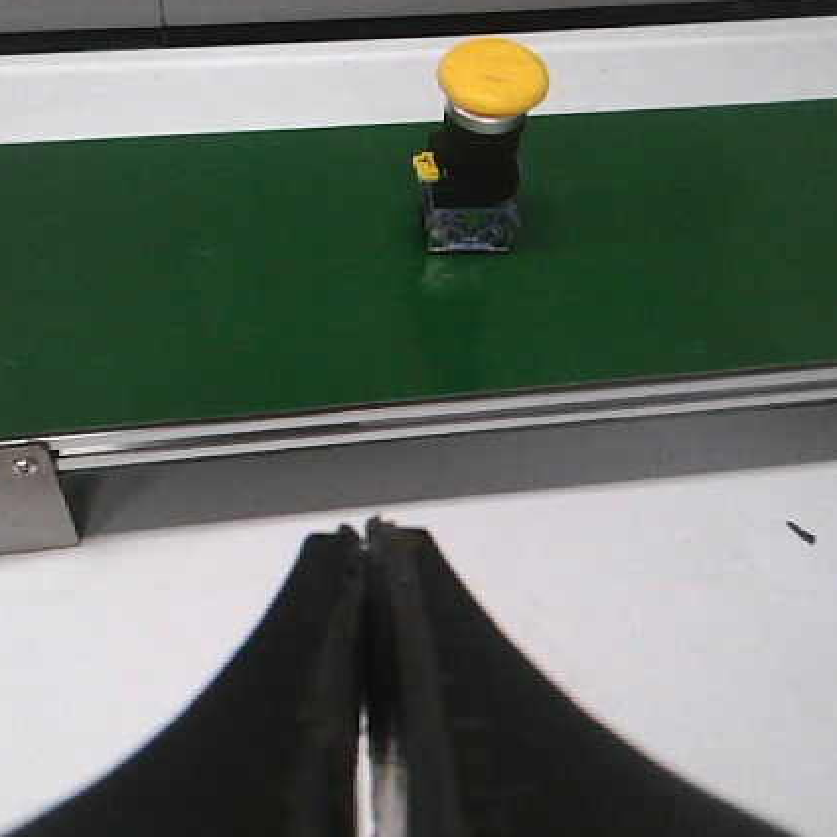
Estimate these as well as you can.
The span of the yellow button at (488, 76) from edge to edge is 3.7 cm.
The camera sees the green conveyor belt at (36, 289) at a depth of 36.0 cm.
